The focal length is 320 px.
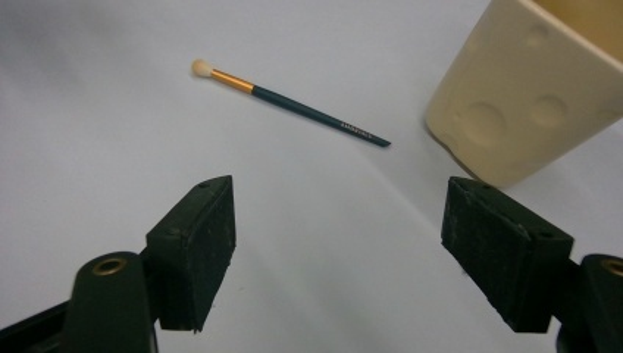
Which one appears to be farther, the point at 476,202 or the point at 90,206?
the point at 90,206

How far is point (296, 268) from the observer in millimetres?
187

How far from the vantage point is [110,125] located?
0.22 meters

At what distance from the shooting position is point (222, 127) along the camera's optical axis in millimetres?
227

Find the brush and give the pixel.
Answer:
(290, 100)

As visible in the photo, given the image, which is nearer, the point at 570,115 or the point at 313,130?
the point at 570,115

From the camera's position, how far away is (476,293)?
0.19 metres

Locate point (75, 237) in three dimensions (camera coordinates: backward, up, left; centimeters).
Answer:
(-18.5, -3.6, 13.7)

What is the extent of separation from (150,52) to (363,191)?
199mm

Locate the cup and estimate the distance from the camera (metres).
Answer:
[523,96], 0.160 metres

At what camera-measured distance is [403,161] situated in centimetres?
22.6

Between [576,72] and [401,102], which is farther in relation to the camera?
[401,102]

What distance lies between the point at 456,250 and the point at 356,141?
146mm

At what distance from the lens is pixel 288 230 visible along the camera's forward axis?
19.7 centimetres

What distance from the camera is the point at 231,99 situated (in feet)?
0.78

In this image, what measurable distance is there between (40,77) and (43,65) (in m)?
0.01

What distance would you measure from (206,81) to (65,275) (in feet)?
0.51

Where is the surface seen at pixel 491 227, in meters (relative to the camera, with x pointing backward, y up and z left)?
(-0.077, -0.012, -0.044)

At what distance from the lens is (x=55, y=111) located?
0.724 feet
